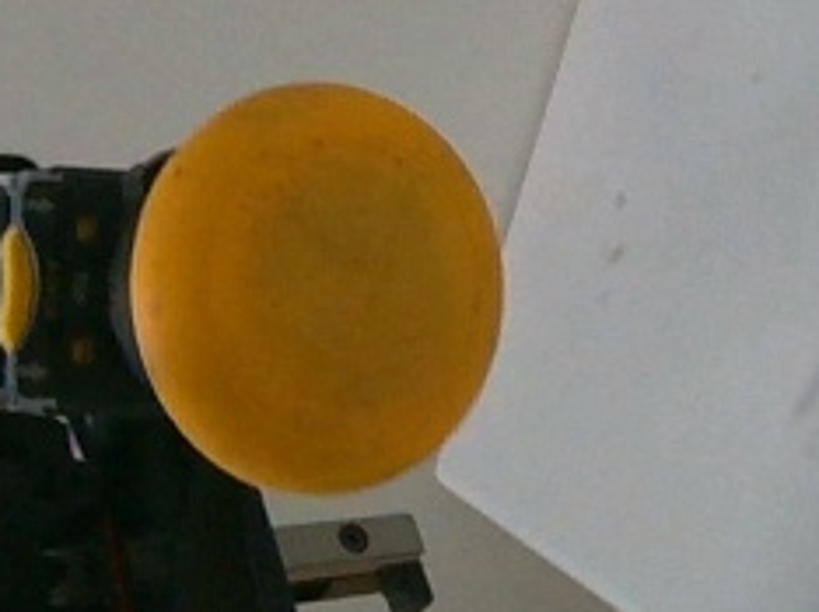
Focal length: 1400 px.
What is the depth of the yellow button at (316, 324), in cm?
12.4
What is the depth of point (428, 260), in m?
0.127
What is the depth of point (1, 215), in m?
0.167
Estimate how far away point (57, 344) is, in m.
0.154
